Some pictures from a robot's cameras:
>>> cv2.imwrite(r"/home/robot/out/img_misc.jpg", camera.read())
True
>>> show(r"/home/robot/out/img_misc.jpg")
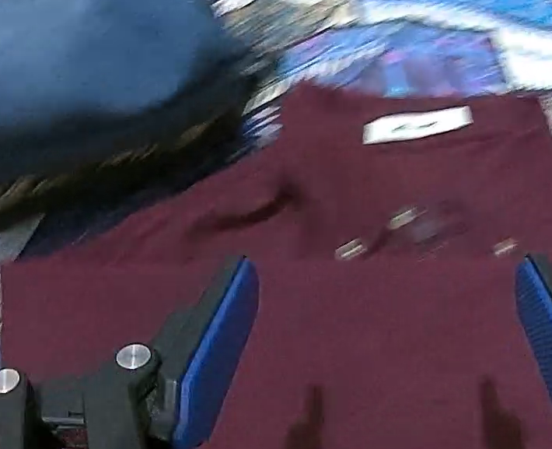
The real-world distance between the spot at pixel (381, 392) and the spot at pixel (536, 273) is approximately 14.5 centimetres.
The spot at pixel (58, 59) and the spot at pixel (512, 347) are 29.7 centimetres apart.
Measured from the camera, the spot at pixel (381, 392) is 22.1 centimetres away.
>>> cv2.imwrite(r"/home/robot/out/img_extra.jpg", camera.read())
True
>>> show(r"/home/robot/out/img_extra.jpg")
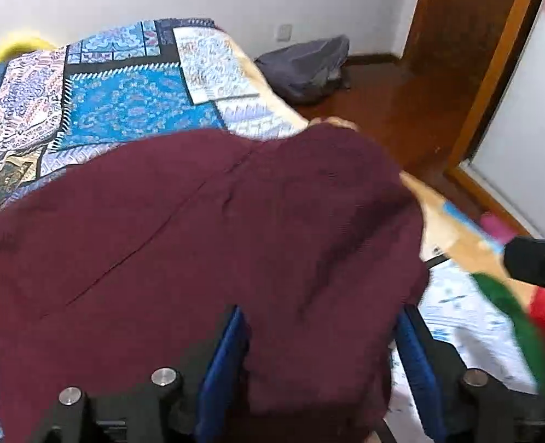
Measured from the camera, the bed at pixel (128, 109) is 50.7 centimetres away.
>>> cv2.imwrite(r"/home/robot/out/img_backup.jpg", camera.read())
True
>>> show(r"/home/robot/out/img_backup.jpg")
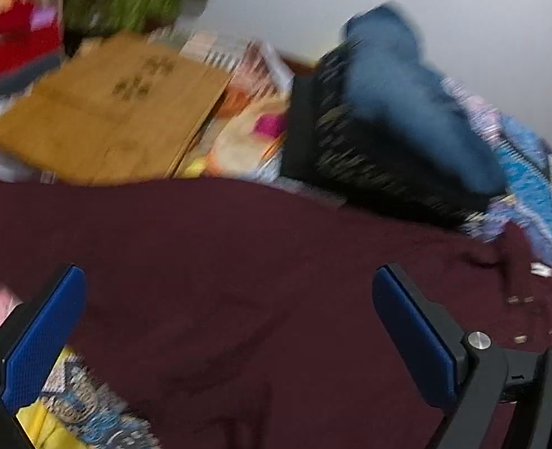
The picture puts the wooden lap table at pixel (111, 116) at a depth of 53.7 centimetres.
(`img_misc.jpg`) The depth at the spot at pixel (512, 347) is 21.8 centimetres.
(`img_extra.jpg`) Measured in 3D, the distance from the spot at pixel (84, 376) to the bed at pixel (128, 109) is 48.0 centimetres.
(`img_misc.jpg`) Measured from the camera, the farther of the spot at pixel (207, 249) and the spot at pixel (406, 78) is the spot at pixel (406, 78).
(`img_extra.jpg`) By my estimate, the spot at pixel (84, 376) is 13.1 centimetres from the camera.
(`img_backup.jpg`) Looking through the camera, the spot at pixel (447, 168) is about 34.5 centimetres away.
